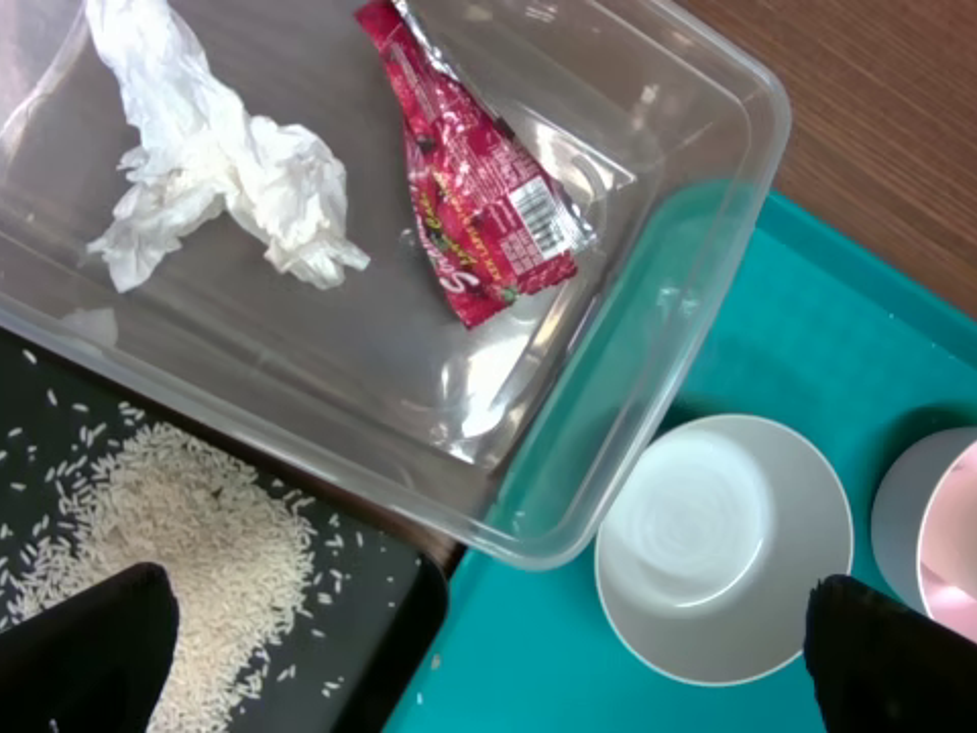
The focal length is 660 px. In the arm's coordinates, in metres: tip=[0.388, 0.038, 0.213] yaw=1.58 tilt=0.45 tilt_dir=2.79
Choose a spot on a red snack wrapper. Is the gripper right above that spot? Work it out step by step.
Red snack wrapper: at (499, 222)
Where the gripper would land: (411, 422)
Gap right in the image ≈ 0.035 m
Gap up in the image ≈ 0.089 m
Image right, in the arm's axes = (cos(yaw), sin(yaw)) = (cos(1.58), sin(1.58)) = (-0.009, 1.000)
Image up, in the arm's axes = (-sin(yaw), cos(yaw)) = (-1.000, -0.009)
Move = gap right × image right + gap up × image up = 0.035 × (-0.009, 1.000) + 0.089 × (-1.000, -0.009) = (-0.089, 0.034) m
Target = tip + move = (0.388, 0.038) + (-0.089, 0.034) = (0.299, 0.072) m
Distance to move = √((-0.089)² + 0.034²) = 0.095 m
Lined up (within 0.02 m)? 0.095 ≥ 0.02, so no
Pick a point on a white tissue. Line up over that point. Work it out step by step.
White tissue: at (218, 161)
Where the gripper would land: (411, 422)
Gap right in the image ≈ -0.074 m
Gap up in the image ≈ 0.102 m
Image right, in the arm's axes = (cos(yaw), sin(yaw)) = (cos(1.58), sin(1.58)) = (-0.009, 1.000)
Image up, in the arm's axes = (-sin(yaw), cos(yaw)) = (-1.000, -0.009)
Move = gap right × image right + gap up × image up = -0.074 × (-0.009, 1.000) + 0.102 × (-1.000, -0.009) = (-0.101, -0.075) m
Target = tip + move = (0.388, 0.038) + (-0.101, -0.075) = (0.287, -0.037) m
Distance to move = √((-0.101)² + (-0.075)²) = 0.126 m
Lined up before moving (within 0.02 m)? 0.126 ≥ 0.02, so no
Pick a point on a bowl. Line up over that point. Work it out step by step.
Bowl: at (725, 536)
Where the gripper would land: (411, 422)
Gap right in the image ≈ 0.157 m
Gap up in the image ≈ -0.057 m
Image right, in the arm's axes = (cos(yaw), sin(yaw)) = (cos(1.58), sin(1.58)) = (-0.009, 1.000)
Image up, in the arm's axes = (-sin(yaw), cos(yaw)) = (-1.000, -0.009)
Move = gap right × image right + gap up × image up = 0.157 × (-0.009, 1.000) + (-0.057) × (-1.000, -0.009) = (0.056, 0.158) m
Target = tip + move = (0.388, 0.038) + (0.056, 0.158) = (0.444, 0.196) m
Distance to move = √(0.056² + 0.158²) = 0.168 m
Lined up before moving (within 0.02 m)? 0.168 ≥ 0.02, so no
